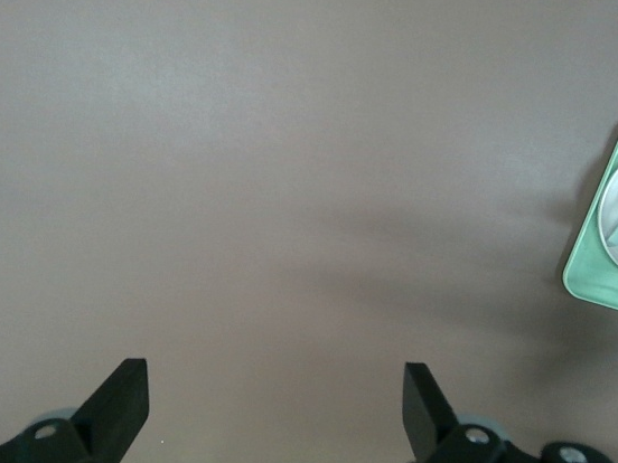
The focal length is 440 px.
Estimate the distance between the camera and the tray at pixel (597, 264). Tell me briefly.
Roughly 24.3 inches.

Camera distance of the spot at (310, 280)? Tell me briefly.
It's about 24.3 inches away.

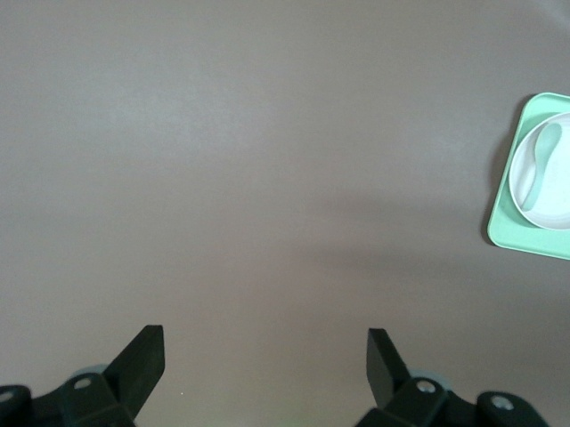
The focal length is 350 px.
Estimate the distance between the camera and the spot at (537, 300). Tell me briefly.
Roughly 24.8 inches.

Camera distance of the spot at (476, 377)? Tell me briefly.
It's about 25.7 inches away.

